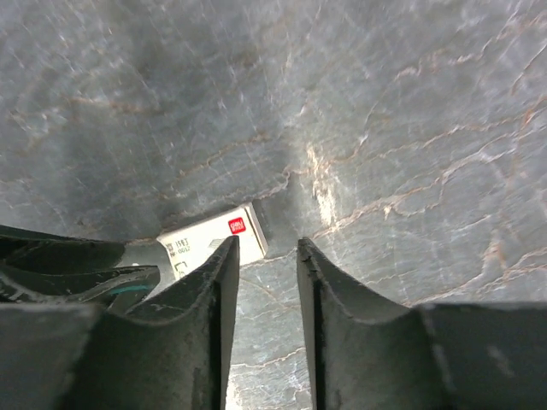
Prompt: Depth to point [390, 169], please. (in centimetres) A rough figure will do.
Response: 20

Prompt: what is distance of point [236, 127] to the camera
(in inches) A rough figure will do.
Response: 7

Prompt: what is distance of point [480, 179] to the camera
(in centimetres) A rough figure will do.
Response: 20

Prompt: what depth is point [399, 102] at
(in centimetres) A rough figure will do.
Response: 19

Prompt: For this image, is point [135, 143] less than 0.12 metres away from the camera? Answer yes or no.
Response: no

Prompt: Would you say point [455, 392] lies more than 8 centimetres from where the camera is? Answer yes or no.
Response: no

